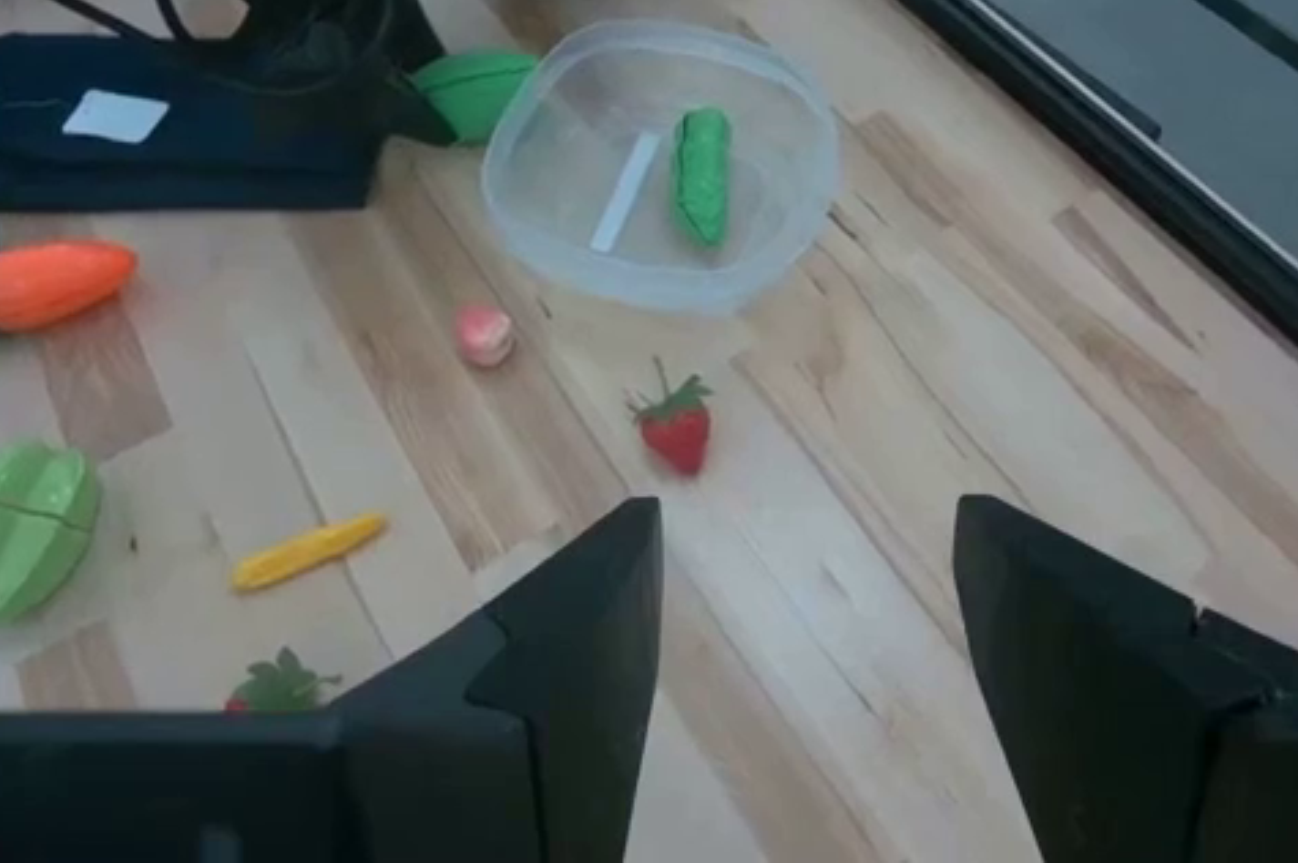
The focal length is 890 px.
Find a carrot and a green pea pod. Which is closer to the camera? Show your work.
Carrot: at (34, 285), depth ≈ 42.9 cm
Green pea pod: at (703, 135), depth ≈ 47.7 cm
Compare the depths: 42.9 < 47.7
Closer: carrot
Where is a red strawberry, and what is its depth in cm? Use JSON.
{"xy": [673, 421], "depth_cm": 40.1}
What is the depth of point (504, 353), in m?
0.438
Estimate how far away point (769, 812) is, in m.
0.346
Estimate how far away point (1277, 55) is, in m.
1.899
